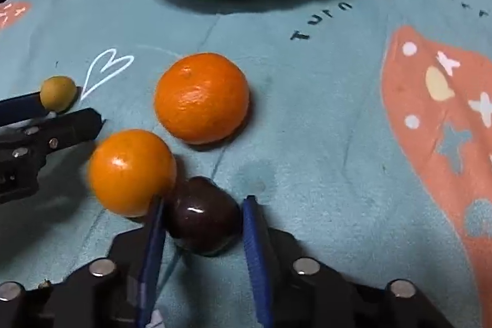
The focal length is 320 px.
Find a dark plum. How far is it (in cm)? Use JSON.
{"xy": [205, 222], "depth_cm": 10.7}
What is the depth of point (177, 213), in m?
0.111
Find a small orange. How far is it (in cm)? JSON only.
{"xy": [133, 172], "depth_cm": 12.0}
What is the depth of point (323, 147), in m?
0.132
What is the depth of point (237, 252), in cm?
11.6
